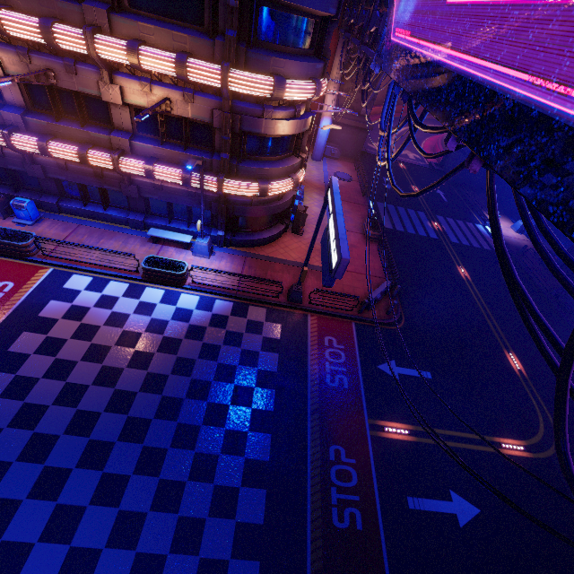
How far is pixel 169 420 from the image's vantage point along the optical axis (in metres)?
11.0

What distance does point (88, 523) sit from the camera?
28.1ft

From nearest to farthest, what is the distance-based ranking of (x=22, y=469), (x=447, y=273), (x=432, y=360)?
(x=22, y=469) < (x=432, y=360) < (x=447, y=273)

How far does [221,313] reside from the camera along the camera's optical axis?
15.0 m

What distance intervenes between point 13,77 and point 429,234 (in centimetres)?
2756

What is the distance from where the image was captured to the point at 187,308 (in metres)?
14.7

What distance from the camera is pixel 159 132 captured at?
576 inches

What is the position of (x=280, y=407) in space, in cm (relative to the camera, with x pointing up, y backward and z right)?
(-511, -1216, -28)

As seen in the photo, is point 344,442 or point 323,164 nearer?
point 344,442

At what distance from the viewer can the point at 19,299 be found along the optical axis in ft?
43.3

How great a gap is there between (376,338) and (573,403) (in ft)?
36.5

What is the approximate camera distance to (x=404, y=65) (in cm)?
806

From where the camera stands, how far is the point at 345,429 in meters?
12.1

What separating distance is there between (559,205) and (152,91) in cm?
1534

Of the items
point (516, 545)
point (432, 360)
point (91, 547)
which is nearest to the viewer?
point (91, 547)

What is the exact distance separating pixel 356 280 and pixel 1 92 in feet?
68.3

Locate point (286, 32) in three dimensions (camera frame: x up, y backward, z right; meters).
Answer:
(10.71, -12.09, -0.02)

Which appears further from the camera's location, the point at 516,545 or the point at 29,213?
the point at 29,213

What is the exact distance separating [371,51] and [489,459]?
18852mm

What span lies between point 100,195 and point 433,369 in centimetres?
2105

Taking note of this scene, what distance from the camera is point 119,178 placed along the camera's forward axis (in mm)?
15719

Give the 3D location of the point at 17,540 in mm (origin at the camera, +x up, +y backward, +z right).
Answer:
(-7111, -8055, -7564)
